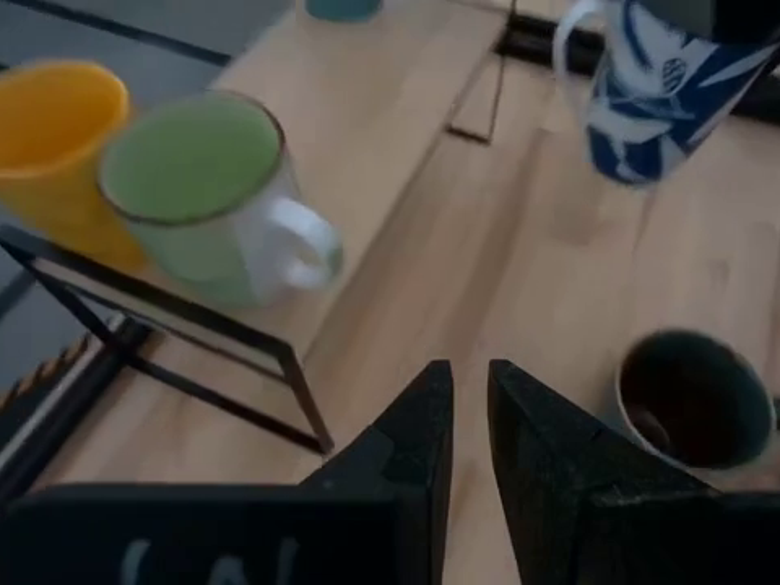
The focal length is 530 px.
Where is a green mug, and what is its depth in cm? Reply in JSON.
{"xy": [200, 187], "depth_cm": 28.7}
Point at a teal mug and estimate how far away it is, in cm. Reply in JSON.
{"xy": [691, 407], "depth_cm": 39.6}
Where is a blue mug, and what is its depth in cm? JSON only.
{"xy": [673, 80], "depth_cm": 27.2}
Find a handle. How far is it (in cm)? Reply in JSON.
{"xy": [293, 216], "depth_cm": 25.0}
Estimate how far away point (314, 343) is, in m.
0.314
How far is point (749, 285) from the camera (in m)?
0.510
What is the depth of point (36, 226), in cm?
28.8
